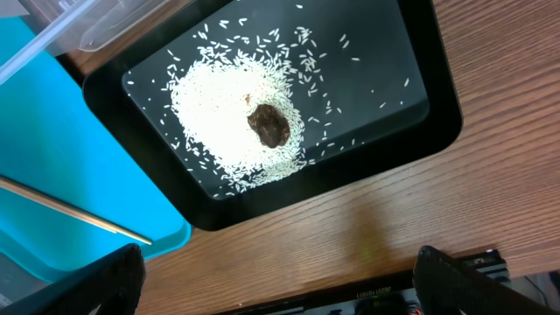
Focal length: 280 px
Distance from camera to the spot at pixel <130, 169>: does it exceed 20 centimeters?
yes

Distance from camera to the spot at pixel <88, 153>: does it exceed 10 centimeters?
yes

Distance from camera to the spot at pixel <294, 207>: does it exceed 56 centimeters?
no

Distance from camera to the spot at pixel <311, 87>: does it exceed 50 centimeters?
no

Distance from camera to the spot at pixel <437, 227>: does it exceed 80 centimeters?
no

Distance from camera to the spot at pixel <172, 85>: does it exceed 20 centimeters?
yes

